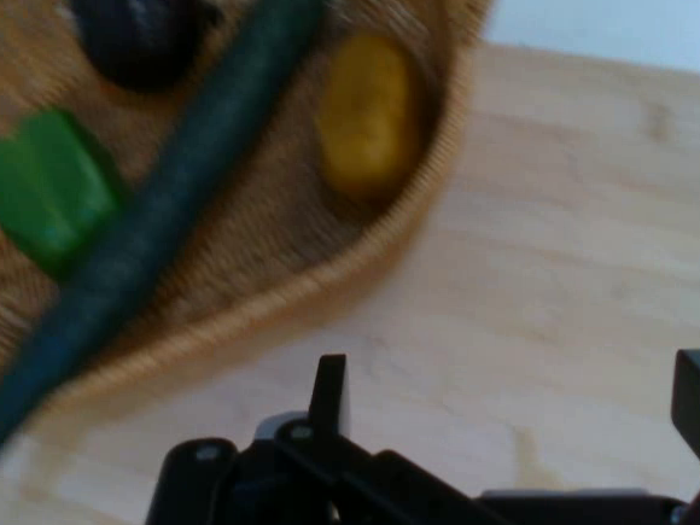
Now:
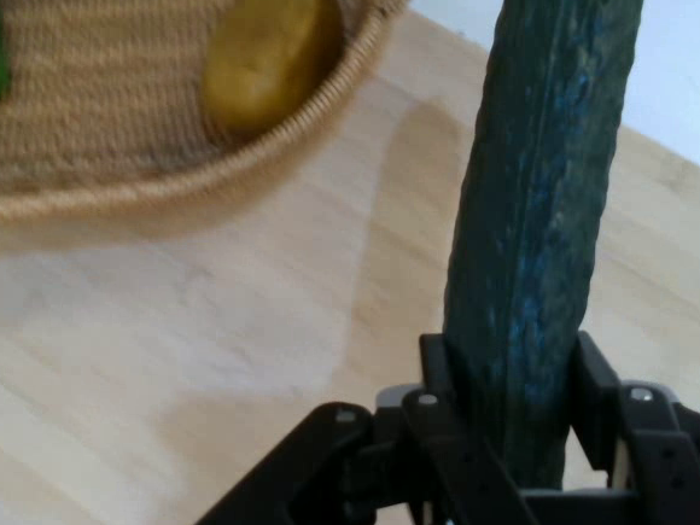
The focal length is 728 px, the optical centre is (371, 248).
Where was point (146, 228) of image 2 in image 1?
[313, 317]
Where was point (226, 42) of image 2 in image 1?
[336, 126]
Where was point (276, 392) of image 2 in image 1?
[490, 430]
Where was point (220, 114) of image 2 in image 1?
[349, 191]
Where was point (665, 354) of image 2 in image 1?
out of view
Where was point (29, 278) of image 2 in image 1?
[226, 397]
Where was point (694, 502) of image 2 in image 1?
on the gripper
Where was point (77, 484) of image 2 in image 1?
out of view
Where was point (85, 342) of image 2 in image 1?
hidden
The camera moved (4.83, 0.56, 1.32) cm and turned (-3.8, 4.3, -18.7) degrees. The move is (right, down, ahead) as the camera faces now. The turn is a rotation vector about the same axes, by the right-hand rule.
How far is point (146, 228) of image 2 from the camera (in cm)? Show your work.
In image 1: (313, 317)
Lens distortion: small
With the camera's turn undone = (313, 317) rotated by (3.8, -4.3, 18.7) degrees = (247, 239)
Parallax in x = 247 - 146 = 101 px
Pixels from centre = 247 - 371 = -124 px
Depth = (focal length * move right - pixels from centre * move ahead) / parallax = (728 * 4.83 - (-124) * 1.32) / 101 = (3516.24 - (-163.68)) / 101 = 3679.92 / 101 = 36.4 cm
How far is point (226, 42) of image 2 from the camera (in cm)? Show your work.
In image 1: (336, 126)
Lens distortion: small
With the camera's turn undone = (336, 126) rotated by (3.8, -4.3, 18.7) degrees = (331, 62)
Parallax in x = 331 - 226 = 105 px
Pixels from centre = 331 - 371 = -40 px
Depth = (focal length * move right - pixels from centre * move ahead) / parallax = (728 * 4.83 - (-40) * 1.32) / 105 = (3516.24 - (-52.8)) / 105 = 3569.04 / 105 = 34.0 cm
